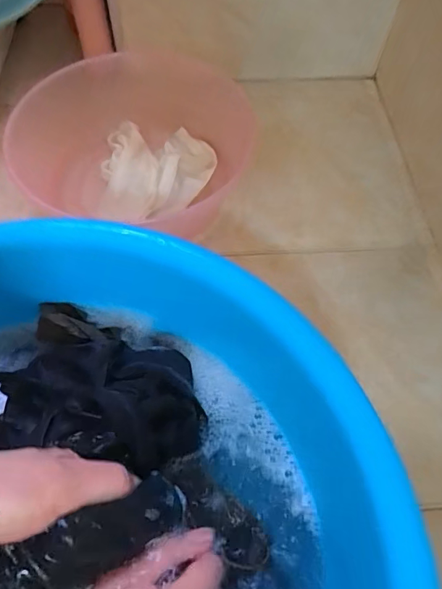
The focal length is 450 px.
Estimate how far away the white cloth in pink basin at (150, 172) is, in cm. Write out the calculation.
Opposite edges: (100, 166), (216, 166)
Physical size ~ 16.1 cm
Size in the image = 216 - 100 = 116 px
Depth = focal length * physical size / size in the image = 450 * 16.1 / 116 = 62.5 cm
